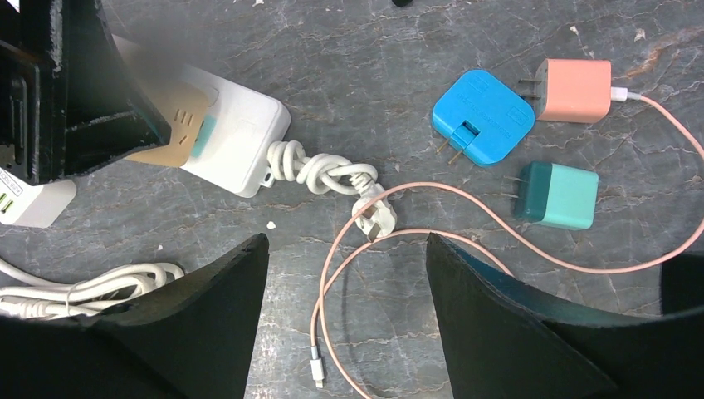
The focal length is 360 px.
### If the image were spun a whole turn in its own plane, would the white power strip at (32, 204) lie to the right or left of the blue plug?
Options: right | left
left

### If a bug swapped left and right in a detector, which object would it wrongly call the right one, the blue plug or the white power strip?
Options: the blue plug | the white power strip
the white power strip

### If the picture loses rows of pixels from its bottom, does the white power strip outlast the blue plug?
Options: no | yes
no

